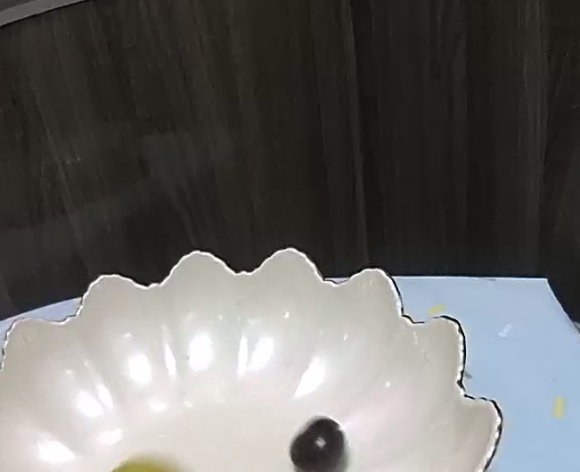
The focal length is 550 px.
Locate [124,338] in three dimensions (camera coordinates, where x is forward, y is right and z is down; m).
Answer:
(0.333, -0.106, 0.061)

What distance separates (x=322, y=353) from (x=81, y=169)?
1.080ft

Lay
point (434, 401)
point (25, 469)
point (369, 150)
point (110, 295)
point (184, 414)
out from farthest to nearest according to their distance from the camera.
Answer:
point (369, 150) → point (110, 295) → point (184, 414) → point (25, 469) → point (434, 401)

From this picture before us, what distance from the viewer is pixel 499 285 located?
39.4 centimetres

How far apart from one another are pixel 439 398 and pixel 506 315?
0.488 ft

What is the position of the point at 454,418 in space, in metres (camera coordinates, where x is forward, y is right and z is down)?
(0.219, 0.071, 0.076)

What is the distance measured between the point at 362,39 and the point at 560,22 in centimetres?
26.6

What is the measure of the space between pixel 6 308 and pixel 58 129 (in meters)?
0.187

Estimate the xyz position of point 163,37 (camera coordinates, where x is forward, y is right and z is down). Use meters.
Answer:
(0.505, -0.122, -0.199)

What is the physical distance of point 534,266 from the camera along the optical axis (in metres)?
0.441

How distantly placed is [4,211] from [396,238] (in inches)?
16.77

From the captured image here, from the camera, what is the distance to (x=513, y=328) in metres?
0.343

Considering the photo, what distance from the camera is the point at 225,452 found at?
0.922 ft

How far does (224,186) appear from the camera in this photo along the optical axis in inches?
23.12

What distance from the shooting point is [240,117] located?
22.46 inches

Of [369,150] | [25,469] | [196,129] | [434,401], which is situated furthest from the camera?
[369,150]

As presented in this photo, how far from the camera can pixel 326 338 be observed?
31.1 centimetres

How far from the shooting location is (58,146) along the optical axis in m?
0.491

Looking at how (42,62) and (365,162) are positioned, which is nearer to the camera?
(42,62)

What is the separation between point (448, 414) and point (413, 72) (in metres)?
0.384

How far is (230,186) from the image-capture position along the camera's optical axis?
1.935ft

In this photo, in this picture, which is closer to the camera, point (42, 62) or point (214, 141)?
point (42, 62)
